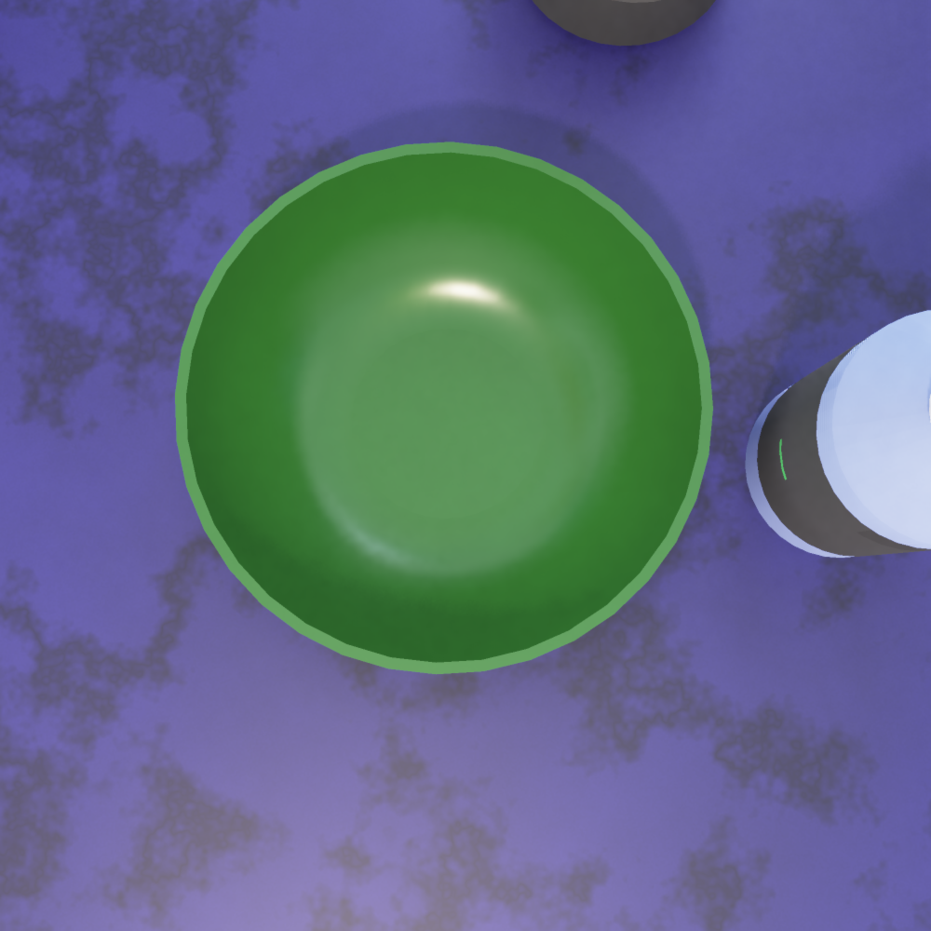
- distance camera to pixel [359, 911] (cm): 34.2
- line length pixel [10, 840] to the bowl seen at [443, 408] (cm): 18.0
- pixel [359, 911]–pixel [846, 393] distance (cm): 20.2
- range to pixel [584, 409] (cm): 35.1
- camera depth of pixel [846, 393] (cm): 26.9
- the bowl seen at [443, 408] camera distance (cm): 35.4
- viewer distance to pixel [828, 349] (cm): 36.0
